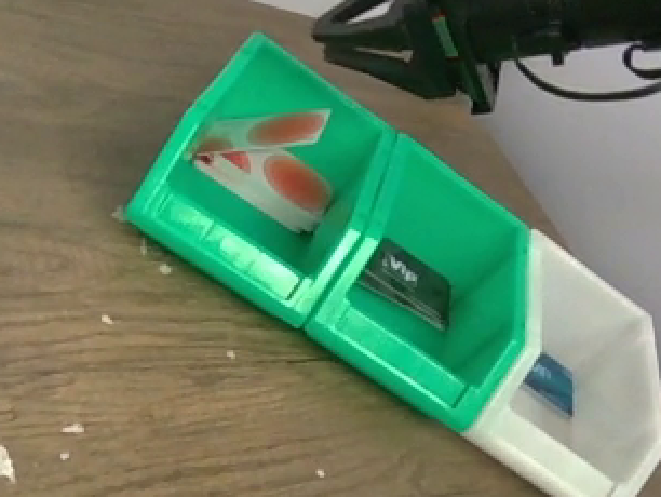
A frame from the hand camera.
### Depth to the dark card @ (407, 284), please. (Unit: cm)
Somewhere near 62.7 centimetres.

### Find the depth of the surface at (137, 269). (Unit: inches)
Approximately 19.4 inches.

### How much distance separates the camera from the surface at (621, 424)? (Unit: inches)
I'd say 23.4 inches.

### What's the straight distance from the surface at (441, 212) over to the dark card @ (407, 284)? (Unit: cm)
I'd say 5.8 centimetres.

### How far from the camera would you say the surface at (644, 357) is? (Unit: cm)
About 61.9 centimetres from the camera.

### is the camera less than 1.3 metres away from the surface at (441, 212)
yes

